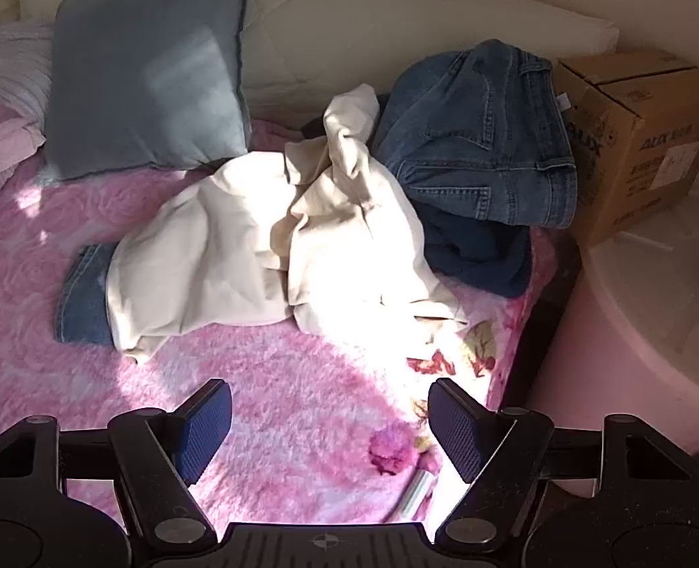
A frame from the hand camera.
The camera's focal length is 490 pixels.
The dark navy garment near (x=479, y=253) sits 61.0 centimetres from the camera.
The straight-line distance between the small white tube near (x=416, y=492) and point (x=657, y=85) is 61.6 centimetres.
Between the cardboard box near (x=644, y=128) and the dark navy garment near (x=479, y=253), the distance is 27.0 centimetres.
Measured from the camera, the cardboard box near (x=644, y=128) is 50.7 centimetres away.
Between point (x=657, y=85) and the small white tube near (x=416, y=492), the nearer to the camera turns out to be the small white tube near (x=416, y=492).
